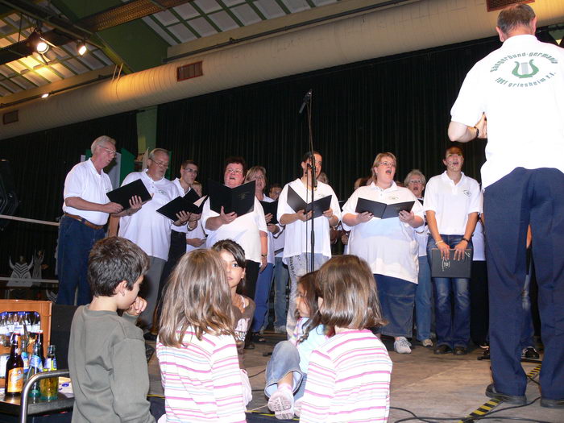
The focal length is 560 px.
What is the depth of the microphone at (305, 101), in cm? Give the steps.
Edges: (309, 89), (301, 113)
Actual size across the line of sight ≈ 18.6 cm
Size in the image = √((309 - 301)² + (113 - 89)²) = 25 px
Distance = focal length · actual size / size in the image = 560 · 18.6 / 25 = 416.6 cm
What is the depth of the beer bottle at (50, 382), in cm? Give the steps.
Edges: (50, 345), (49, 400)
Actual size across the line of sight ≈ 20.7 cm
Size in the image = √((50 - 49)² + (400 - 345)²) = 55 px
Distance = focal length · actual size / size in the image = 560 · 20.7 / 55 = 210.8 cm
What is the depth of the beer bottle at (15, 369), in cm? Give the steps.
Edges: (15, 335), (13, 396)
Actual size across the line of sight ≈ 23.1 cm
Size in the image = √((15 - 13)² + (396 - 335)²) = 61 px
Distance = focal length · actual size / size in the image = 560 · 23.1 / 61 = 212.1 cm
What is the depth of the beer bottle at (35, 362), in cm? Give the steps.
Edges: (40, 332), (32, 398)
Actual size across the line of sight ≈ 26.3 cm
Size in the image = √((40 - 32)² + (398 - 332)²) = 66 px
Distance = focal length · actual size / size in the image = 560 · 26.3 / 66 = 223.2 cm
